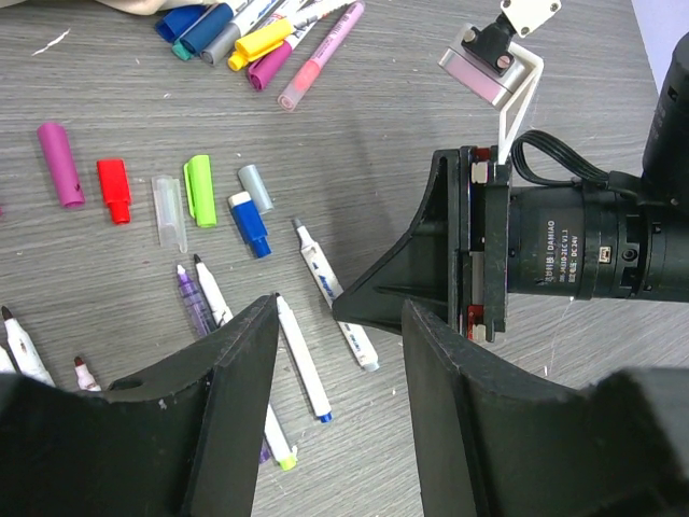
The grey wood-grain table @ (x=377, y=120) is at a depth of 33 centimeters.
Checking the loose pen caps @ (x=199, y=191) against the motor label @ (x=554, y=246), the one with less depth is the motor label.
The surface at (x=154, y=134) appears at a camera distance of 25 centimeters.
